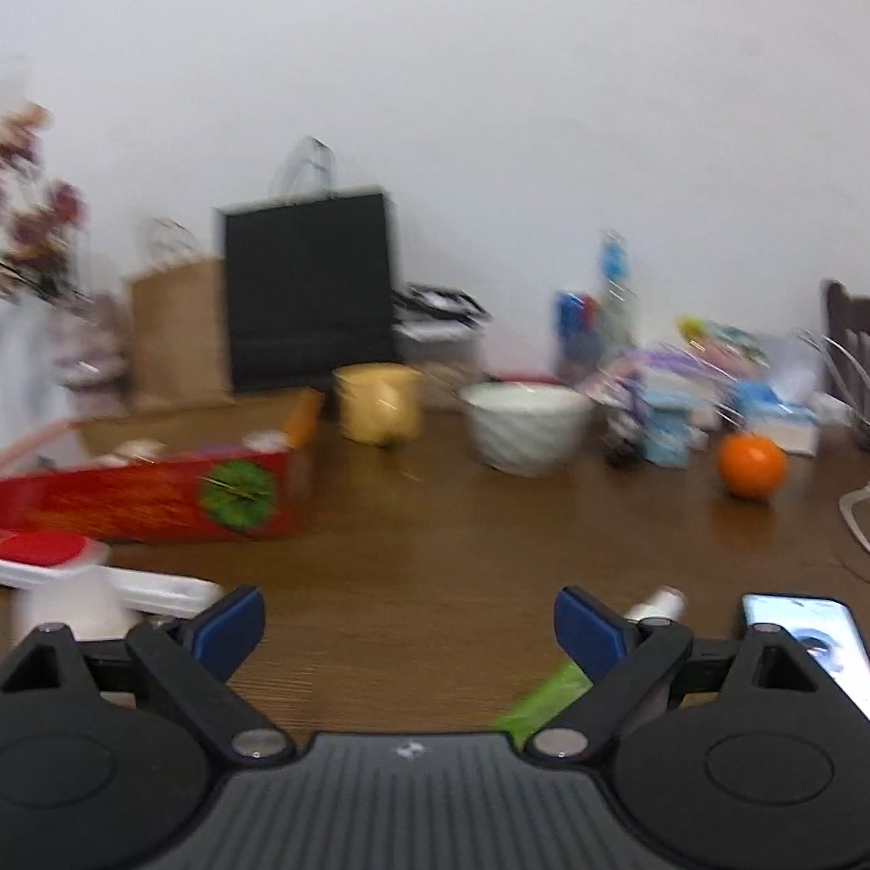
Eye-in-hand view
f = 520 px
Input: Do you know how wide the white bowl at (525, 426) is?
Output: 10.7 cm.
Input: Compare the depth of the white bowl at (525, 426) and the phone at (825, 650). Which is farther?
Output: The white bowl.
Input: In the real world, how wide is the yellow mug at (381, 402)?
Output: 9.9 cm.
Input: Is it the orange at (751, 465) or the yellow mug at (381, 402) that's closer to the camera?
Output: The orange.
